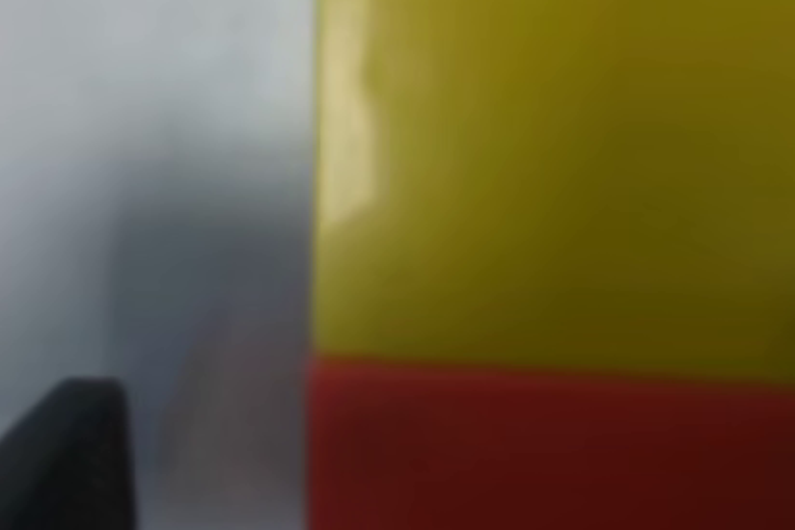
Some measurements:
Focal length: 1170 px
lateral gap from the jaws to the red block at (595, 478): right 0.01m
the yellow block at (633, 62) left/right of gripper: right
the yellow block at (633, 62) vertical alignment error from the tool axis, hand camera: up 0.05m
